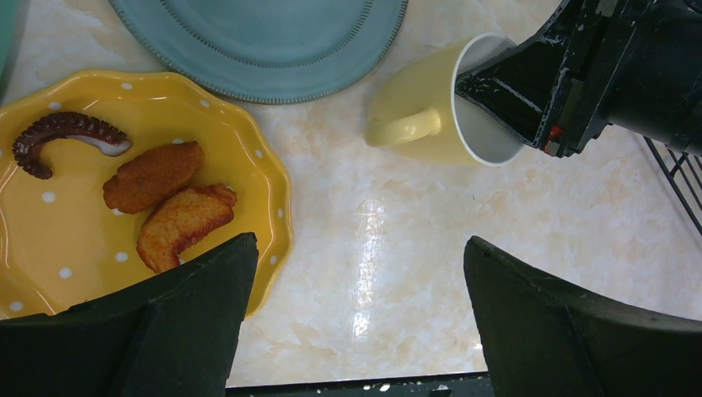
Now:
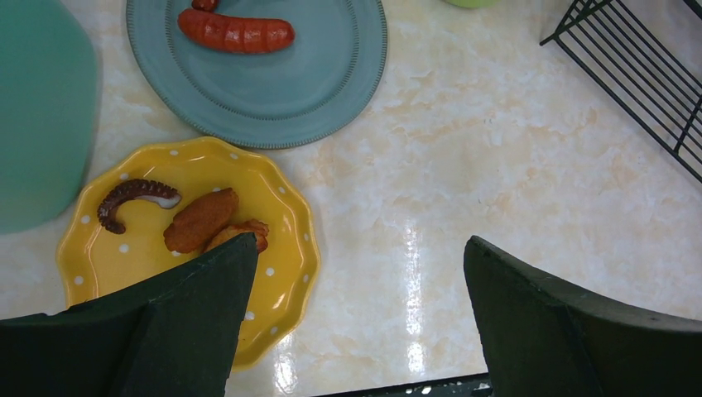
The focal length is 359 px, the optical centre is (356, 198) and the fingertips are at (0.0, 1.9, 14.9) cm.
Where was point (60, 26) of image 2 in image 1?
out of view
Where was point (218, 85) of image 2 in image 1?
[195, 9]
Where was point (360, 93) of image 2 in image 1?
[368, 53]
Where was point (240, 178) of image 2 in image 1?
[209, 131]
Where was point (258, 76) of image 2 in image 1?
[246, 7]
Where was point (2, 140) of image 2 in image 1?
out of view
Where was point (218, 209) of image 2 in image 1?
[178, 166]
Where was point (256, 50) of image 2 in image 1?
out of view
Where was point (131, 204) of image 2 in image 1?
[61, 143]
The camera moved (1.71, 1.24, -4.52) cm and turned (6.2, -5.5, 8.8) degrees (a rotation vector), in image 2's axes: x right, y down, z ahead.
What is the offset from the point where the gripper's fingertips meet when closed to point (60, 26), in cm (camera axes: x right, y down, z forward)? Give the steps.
Match in image 1: out of view, so can't triangulate
Depth ≈ 24.2 cm
Right of the camera ≈ -20.3 cm
Down from the camera ≈ -11.8 cm
Offset = (right, down, depth) − fingertips = (-20.3, -11.8, 24.2) − (0.0, 1.9, 14.9) = (-20.3, -13.7, 9.3) cm
Would closing now pinch that exact spot? no
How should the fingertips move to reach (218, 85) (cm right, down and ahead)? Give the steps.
Match in image 1: (195, 9)
Lens distortion: small
Corrected for the turn = (195, 9) rotated by (-6.2, 5.5, -8.8) degrees = (219, 84)
Shift in x = 219 − 218 = 1 px, too small to triangulate
Depth ≈ 30.9 cm
Right of the camera = (x − centre x) × depth / focal length = (218 − 356) × 30.9 / 359 = -11.9 cm
Down from the camera = (y − centre y) × depth / focal length = (85 − 198) × 30.9 / 359 = -9.7 cm
Offset = (right, down, depth) − fingertips = (-11.9, -9.7, 30.9) − (0.0, 1.9, 14.9) = (-11.9, -11.6, 16.0) cm
Would closing now pinch that exact spot? no
